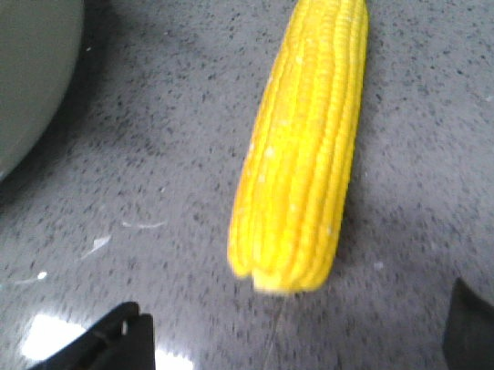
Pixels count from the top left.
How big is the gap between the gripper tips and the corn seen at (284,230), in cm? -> 7.9 cm
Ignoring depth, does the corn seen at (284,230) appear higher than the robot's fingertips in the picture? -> yes
